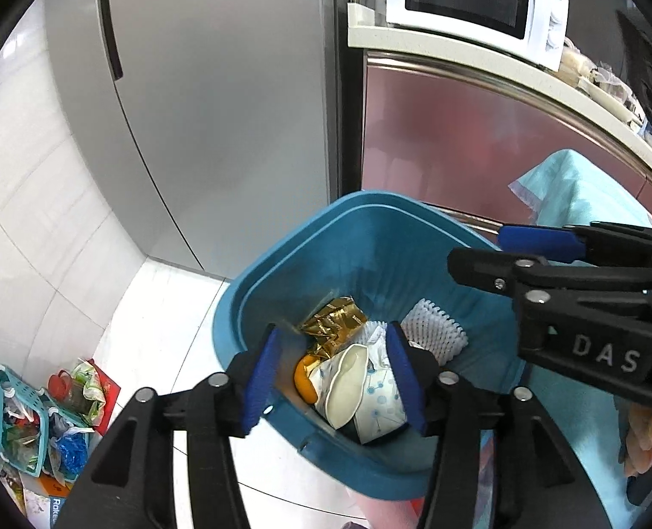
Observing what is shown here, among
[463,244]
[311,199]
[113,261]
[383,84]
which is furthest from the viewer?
[113,261]

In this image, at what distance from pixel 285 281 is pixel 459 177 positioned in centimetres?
43.8

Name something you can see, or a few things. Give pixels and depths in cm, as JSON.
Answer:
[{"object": "blue trash bin", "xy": [372, 225], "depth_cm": 26.9}, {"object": "grey fridge", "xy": [227, 114], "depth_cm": 47.0}, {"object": "gold foil wrapper", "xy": [334, 327], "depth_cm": 29.7}, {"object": "crushed white paper cup", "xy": [351, 387], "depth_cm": 27.5}, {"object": "orange peel", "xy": [305, 380], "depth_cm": 30.2}, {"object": "reddish cabinet", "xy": [457, 148], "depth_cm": 42.3}]

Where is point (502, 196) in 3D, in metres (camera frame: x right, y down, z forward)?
(0.382, -0.148, 0.463)

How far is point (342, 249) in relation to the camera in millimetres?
273

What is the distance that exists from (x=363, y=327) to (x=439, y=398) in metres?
0.256

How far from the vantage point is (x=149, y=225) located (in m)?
0.887

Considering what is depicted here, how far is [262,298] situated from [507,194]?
0.534 meters

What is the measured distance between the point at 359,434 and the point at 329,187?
49.9 cm

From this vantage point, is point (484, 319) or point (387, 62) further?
point (387, 62)

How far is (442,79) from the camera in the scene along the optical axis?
0.327 meters

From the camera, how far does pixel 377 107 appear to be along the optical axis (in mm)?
414

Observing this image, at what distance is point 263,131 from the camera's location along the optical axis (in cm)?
49.5

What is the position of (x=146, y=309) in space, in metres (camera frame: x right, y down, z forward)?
(-0.844, 0.213, 1.016)

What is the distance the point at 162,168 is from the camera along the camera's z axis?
0.628 metres

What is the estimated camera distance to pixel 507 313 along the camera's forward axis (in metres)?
0.193

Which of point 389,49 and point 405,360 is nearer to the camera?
point 405,360

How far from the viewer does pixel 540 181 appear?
278mm
